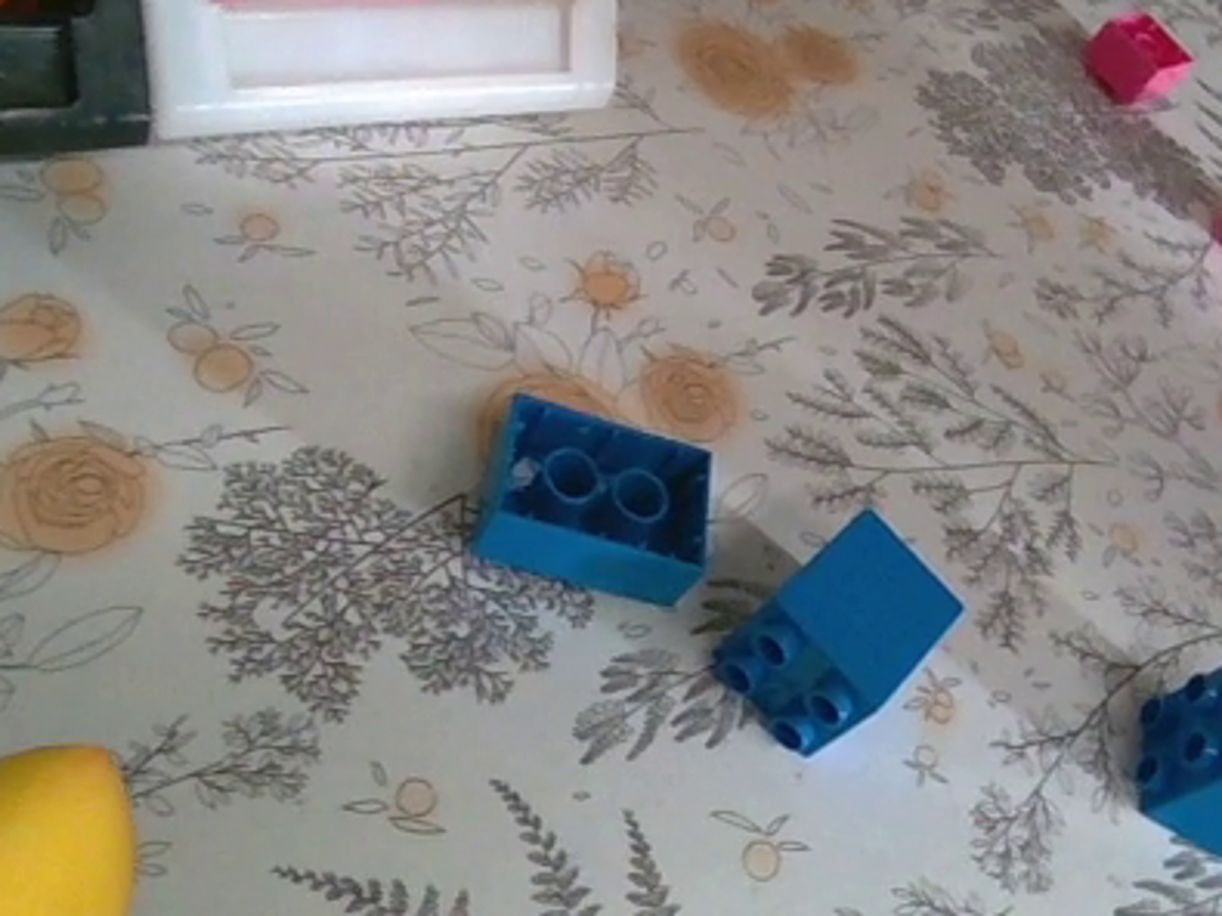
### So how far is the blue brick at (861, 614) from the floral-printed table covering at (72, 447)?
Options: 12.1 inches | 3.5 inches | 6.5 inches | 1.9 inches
6.5 inches

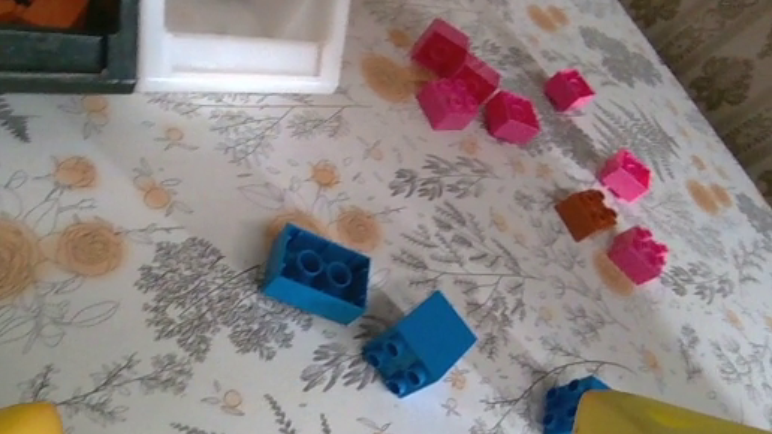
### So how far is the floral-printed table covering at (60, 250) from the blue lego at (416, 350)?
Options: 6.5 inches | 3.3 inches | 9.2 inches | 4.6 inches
6.5 inches

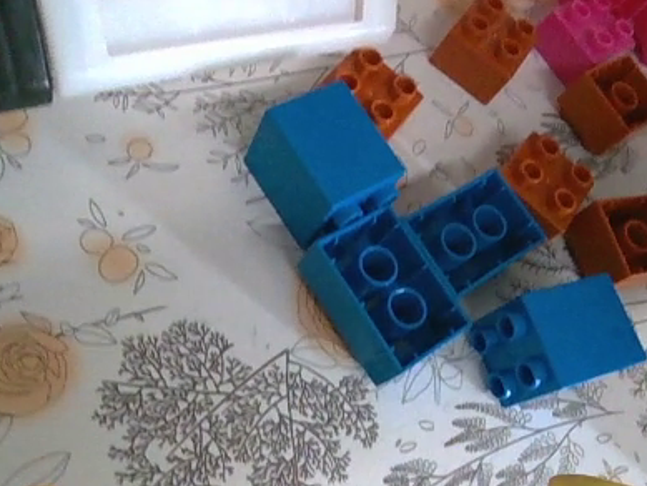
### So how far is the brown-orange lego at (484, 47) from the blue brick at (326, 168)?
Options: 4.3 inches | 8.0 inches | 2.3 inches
4.3 inches

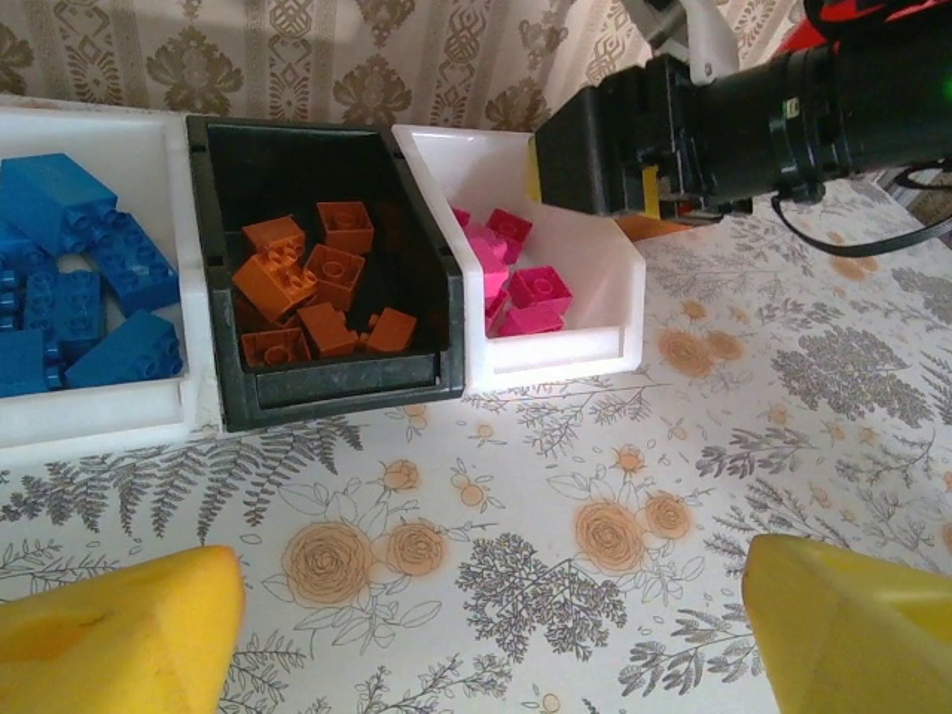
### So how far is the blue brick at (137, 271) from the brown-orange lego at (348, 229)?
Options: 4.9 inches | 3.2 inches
4.9 inches

